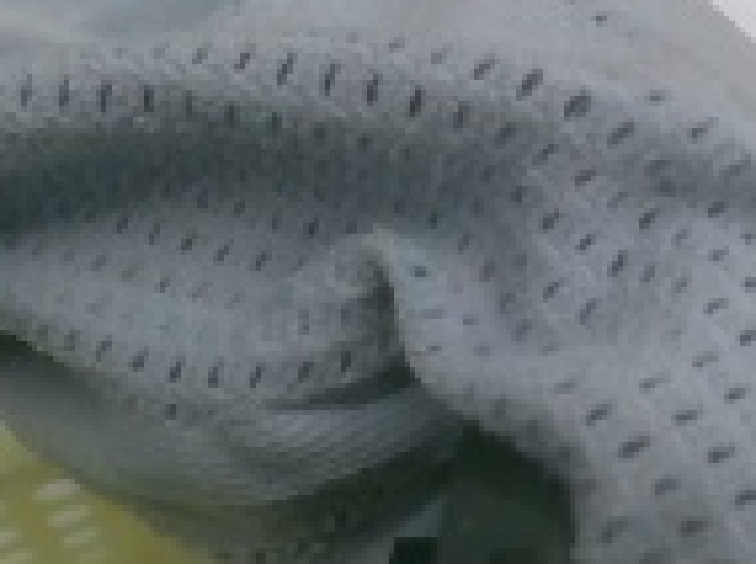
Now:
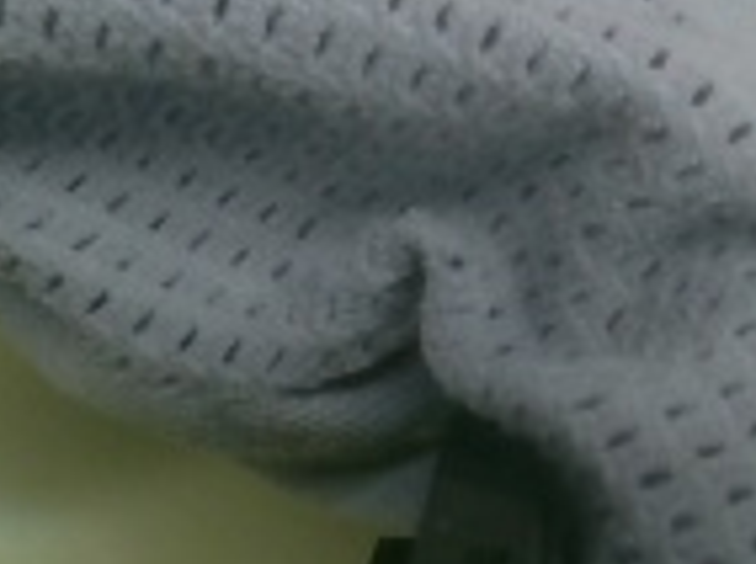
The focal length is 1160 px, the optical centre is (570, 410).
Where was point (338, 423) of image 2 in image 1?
moved
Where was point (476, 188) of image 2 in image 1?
moved
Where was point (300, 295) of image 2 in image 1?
moved
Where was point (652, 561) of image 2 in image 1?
moved
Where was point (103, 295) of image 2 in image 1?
moved
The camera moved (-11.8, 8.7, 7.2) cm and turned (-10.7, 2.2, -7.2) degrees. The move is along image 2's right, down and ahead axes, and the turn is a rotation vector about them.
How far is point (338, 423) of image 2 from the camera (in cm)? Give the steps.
Same point in image 1: it moved, so can't triangulate
Depth by eye ~ 10.3 cm
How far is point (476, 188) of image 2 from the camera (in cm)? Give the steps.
Same point in image 1: it moved, so can't triangulate
Depth by eye ~ 9.5 cm
